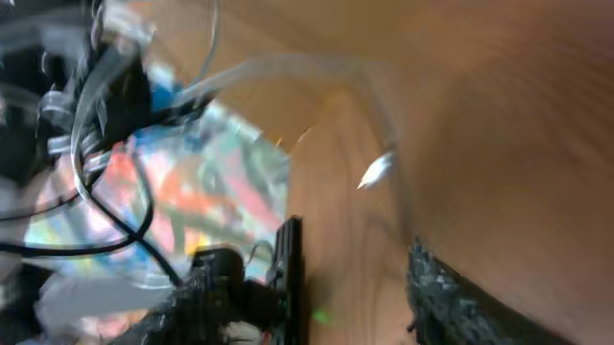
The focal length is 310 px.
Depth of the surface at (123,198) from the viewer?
Its depth is about 104.7 cm.
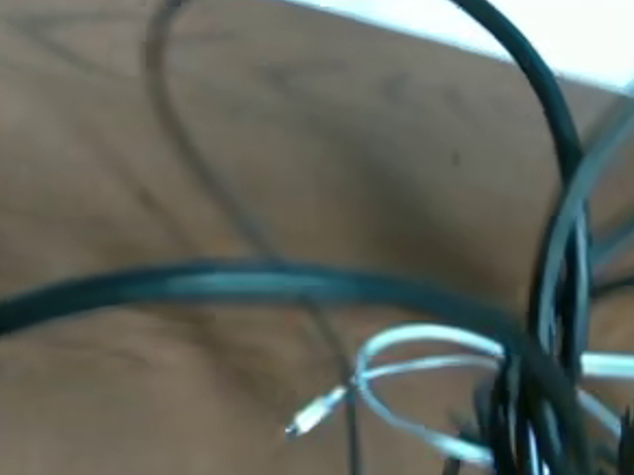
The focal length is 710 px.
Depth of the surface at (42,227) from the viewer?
Its depth is about 42.3 cm.
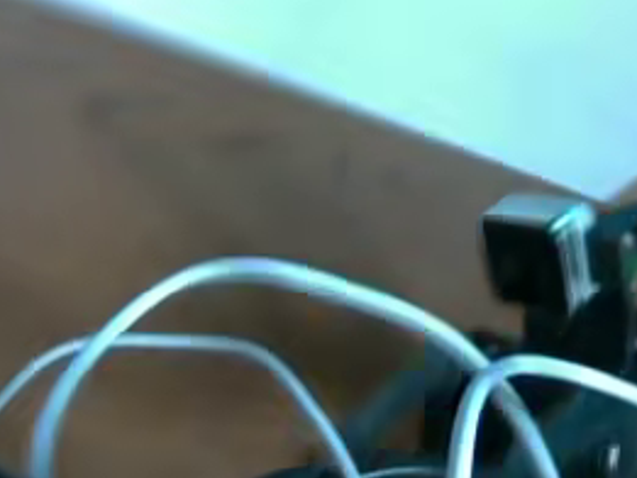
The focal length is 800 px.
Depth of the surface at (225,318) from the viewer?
Its depth is about 55.8 cm.
